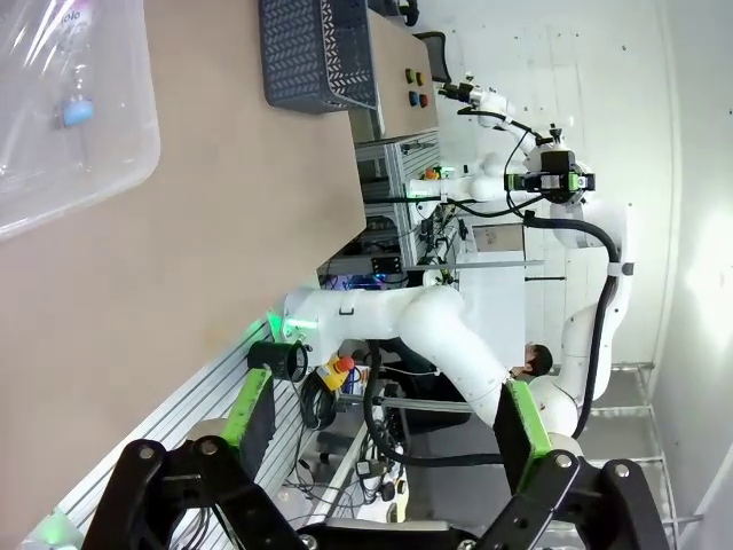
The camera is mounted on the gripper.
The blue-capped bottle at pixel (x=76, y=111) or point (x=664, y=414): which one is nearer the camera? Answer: The blue-capped bottle at pixel (x=76, y=111), I think.
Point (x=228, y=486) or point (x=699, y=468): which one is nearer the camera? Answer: Point (x=228, y=486), I think.
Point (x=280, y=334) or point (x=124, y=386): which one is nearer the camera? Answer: Point (x=124, y=386), I think.
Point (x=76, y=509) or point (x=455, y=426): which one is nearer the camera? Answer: Point (x=76, y=509), I think.
